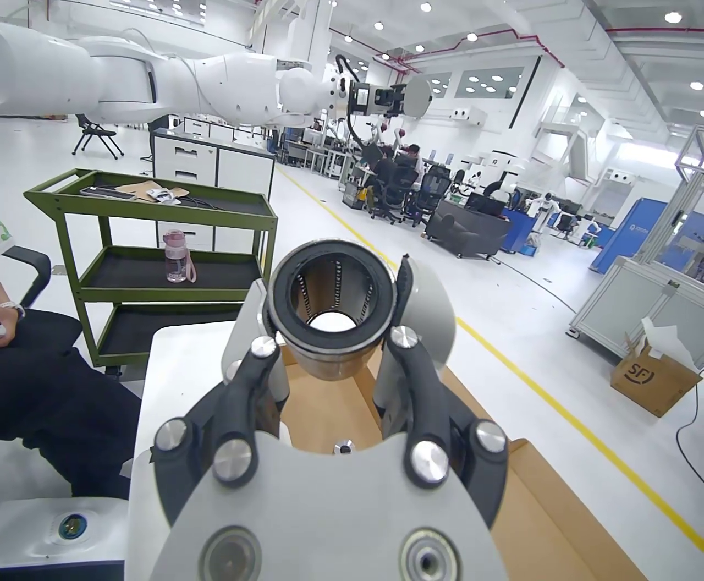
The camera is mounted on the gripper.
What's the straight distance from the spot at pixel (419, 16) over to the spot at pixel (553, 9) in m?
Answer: approximately 2.79m
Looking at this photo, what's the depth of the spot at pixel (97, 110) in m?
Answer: approximately 0.36m
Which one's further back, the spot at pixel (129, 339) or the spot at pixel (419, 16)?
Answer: the spot at pixel (419, 16)
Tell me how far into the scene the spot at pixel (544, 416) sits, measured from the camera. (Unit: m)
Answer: approximately 1.44m
